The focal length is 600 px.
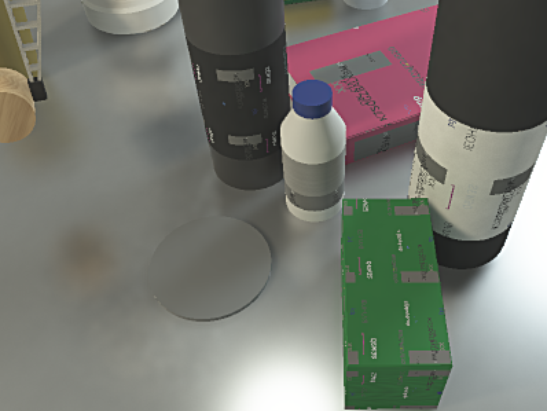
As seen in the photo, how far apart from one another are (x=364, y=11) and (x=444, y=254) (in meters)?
0.371

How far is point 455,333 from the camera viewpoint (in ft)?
1.456

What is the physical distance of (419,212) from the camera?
0.429m

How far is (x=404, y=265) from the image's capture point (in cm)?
40.1

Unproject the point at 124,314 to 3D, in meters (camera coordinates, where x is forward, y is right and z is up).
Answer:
(0.477, -0.114, -0.083)

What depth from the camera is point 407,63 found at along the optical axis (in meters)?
0.593

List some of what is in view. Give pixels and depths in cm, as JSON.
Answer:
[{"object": "box", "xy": [392, 307], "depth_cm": 38.3}, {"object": "cylinder", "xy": [3, 106], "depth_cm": 46.0}, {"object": "coaster", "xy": [209, 268], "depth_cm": 49.3}]

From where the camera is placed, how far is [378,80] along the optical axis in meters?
0.579

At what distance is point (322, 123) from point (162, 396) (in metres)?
0.226

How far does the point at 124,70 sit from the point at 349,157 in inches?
11.02

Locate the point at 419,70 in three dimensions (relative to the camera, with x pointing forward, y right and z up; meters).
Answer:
(0.585, 0.147, 0.135)

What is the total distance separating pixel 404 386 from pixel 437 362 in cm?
3.6

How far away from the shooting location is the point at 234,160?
51.9cm

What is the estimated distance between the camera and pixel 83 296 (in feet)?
1.609

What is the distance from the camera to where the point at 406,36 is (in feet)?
2.040
